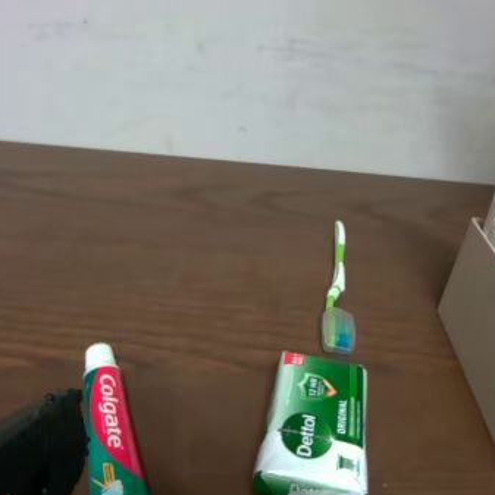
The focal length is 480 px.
The side offset from the fingertips to the toothpaste tube near (115, 466) works out to 9.3 cm to the left.
In the wrist camera view, aligning the jaws with the green soap packet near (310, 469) takes a move of 0.4 cm to the right and 13.4 cm down.
In the gripper frame, the vertical correction needed to align with the toothpaste tube near (115, 466) is 13.1 cm down.
